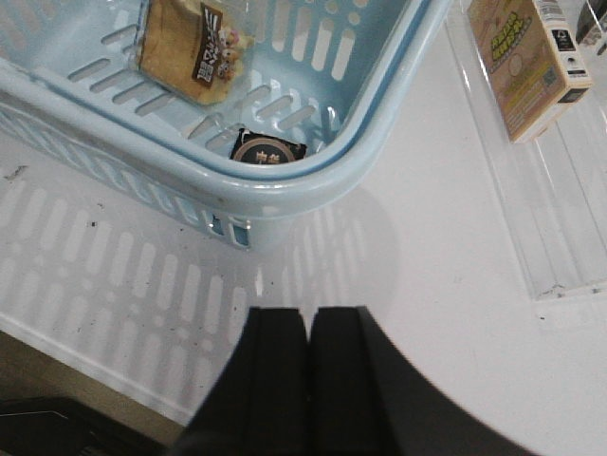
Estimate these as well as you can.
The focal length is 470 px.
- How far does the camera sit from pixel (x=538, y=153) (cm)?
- approximately 43.4cm
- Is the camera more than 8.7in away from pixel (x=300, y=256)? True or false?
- true
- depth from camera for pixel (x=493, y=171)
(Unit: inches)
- approximately 16.6in
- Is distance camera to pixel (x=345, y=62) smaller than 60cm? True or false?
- true
